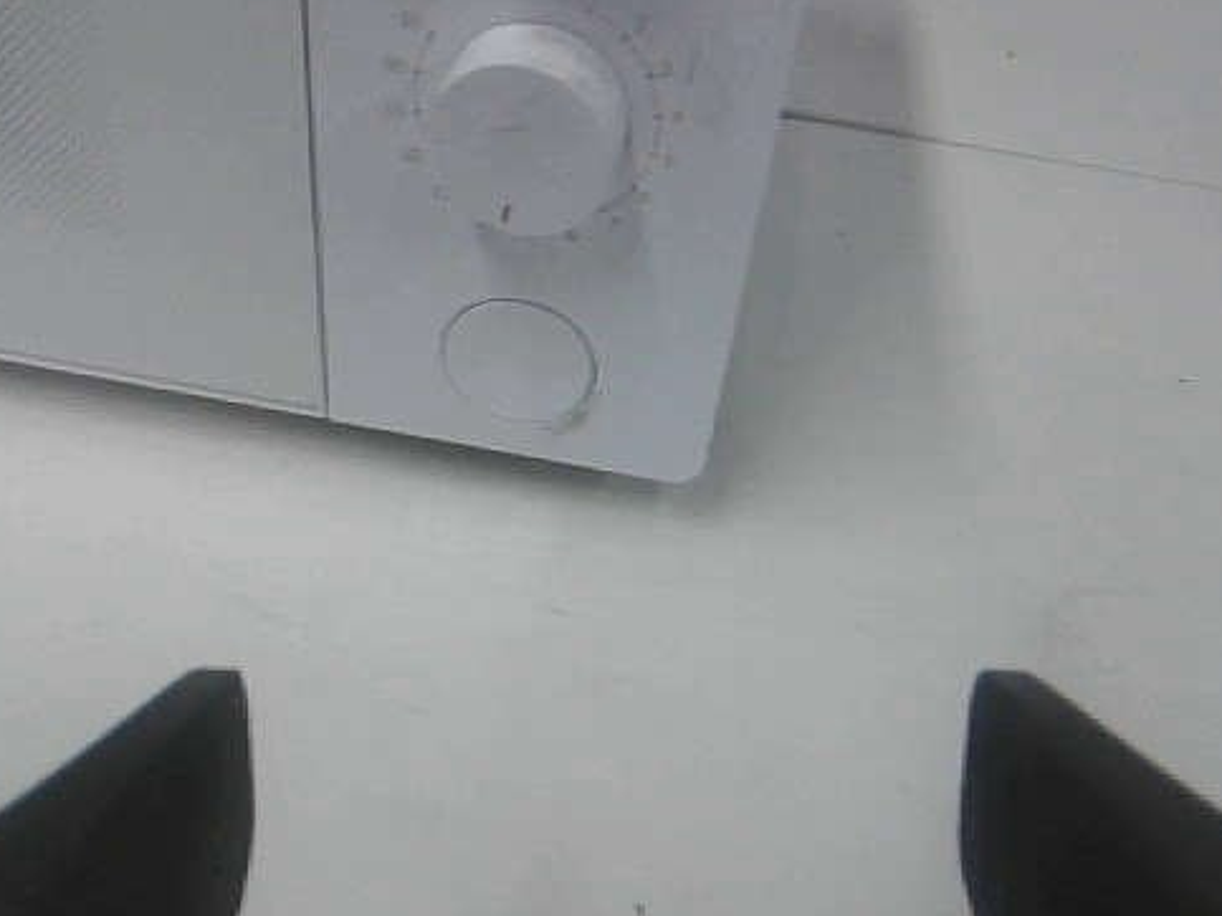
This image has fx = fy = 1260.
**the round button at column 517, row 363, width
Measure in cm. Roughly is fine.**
4 cm

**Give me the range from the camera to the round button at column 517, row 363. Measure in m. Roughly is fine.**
0.29 m

